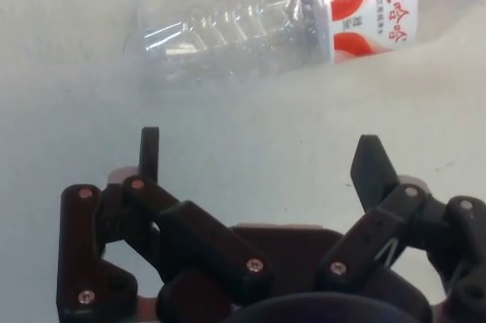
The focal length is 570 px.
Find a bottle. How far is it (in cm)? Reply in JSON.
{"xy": [218, 33], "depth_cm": 38.2}
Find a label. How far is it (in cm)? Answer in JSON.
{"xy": [371, 21], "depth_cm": 31.6}
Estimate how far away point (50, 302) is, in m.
0.552
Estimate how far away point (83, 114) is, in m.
0.422
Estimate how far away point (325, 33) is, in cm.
32.0
